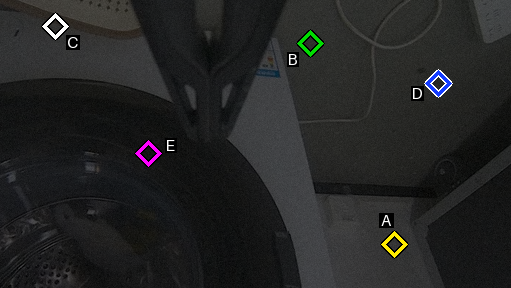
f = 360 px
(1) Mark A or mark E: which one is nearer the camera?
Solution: mark E
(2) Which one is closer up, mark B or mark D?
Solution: mark B
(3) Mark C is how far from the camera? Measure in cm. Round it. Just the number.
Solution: 56
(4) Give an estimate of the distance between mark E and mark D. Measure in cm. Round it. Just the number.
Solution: 78
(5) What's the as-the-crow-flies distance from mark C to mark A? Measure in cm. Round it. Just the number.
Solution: 111
